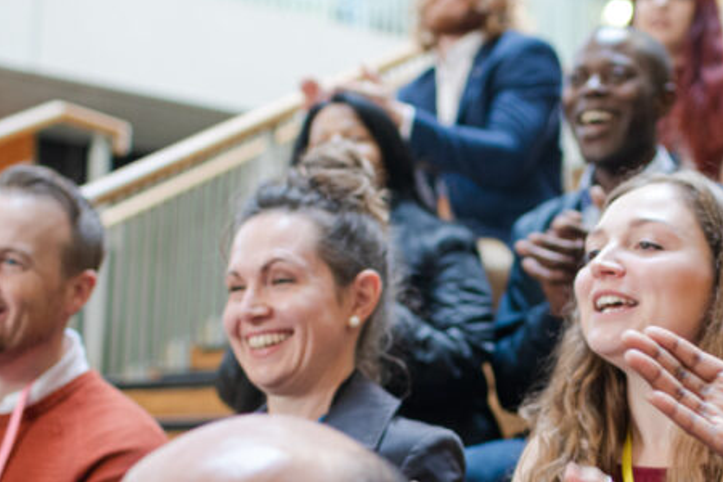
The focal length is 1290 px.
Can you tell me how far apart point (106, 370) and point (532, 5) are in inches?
209

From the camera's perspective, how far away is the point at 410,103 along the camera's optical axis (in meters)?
4.42

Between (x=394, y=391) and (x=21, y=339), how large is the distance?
0.88 meters

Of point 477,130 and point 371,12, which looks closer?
point 477,130

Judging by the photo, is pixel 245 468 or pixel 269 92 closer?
pixel 245 468

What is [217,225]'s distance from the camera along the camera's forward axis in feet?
20.9

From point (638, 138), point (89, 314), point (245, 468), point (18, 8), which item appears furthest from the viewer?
point (18, 8)

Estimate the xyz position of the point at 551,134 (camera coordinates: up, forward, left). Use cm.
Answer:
(34, 406, -60)

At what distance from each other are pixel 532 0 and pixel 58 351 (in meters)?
7.78

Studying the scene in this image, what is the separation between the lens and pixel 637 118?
130 inches

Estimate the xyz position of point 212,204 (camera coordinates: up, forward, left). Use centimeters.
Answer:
(17, 644, 71)

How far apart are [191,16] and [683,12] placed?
6136 mm

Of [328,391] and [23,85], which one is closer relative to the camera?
[328,391]

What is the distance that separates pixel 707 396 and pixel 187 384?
3.53 m

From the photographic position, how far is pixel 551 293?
2827 mm

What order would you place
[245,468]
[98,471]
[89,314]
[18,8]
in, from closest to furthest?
[245,468], [98,471], [89,314], [18,8]

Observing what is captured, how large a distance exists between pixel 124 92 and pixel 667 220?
304 inches

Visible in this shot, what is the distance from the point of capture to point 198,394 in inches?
183

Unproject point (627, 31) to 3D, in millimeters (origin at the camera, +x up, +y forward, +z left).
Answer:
(559, 3435, -707)

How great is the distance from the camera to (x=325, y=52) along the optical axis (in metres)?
10.4

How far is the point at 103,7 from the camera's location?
9459 mm

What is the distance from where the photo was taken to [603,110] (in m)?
3.33

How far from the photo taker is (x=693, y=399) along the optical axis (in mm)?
1406
